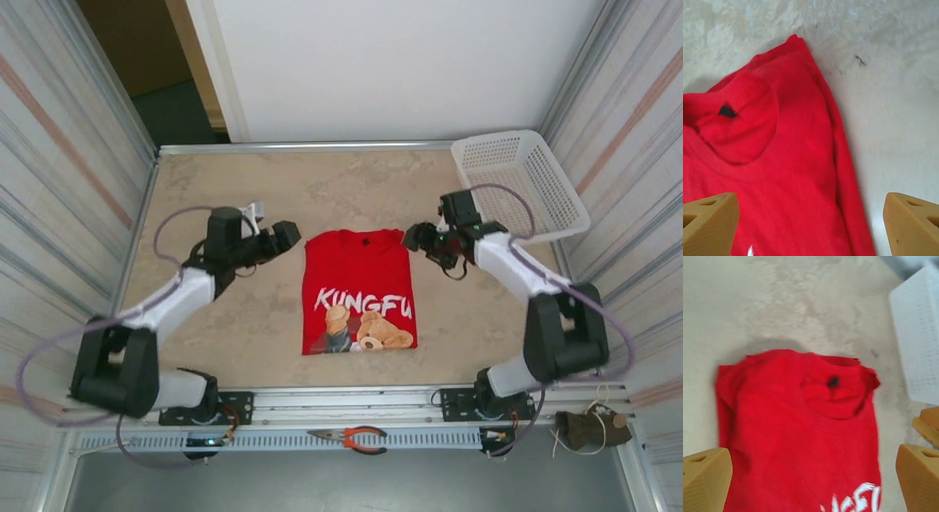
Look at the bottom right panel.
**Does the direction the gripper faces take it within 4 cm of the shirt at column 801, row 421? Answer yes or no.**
no

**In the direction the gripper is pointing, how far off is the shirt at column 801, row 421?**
13.5 cm

